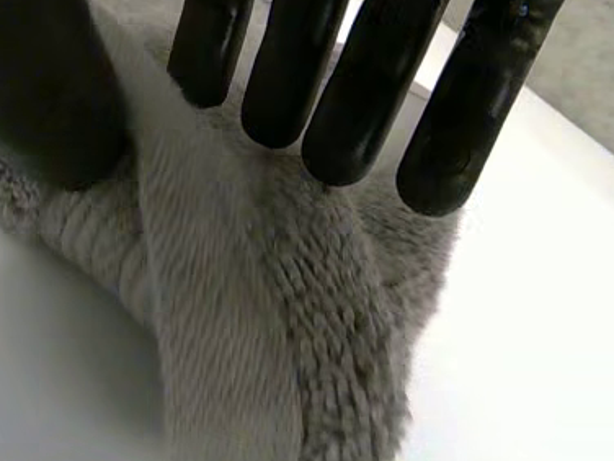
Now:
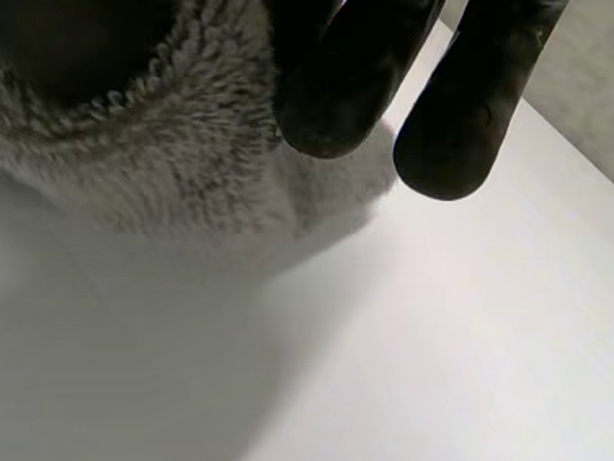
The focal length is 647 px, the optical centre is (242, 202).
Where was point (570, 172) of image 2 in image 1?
[551, 132]
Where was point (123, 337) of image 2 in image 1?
out of view
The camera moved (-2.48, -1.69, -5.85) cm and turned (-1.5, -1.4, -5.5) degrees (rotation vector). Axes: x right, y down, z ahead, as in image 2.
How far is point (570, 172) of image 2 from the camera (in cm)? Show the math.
Same point in image 1: (551, 132)
Lens distortion: small
Without the rotation = (551, 132) rotated by (1.5, 1.4, 5.5) degrees = (578, 145)
Shift in y = 145 - 172 = -27 px
Pixels from centre = 145 - 202 = -57 px
Depth = (focal length * move down - pixels from centre * move ahead) / shift = (647 * (-1.69) - (-57) * (-5.85)) / (-27) = (-1093.43 - 333.45) / (-27) = -1426.88 / (-27) = 52.8 cm
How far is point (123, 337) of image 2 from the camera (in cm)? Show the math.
Same point in image 1: out of view, so can't triangulate
Depth: about 15.8 cm
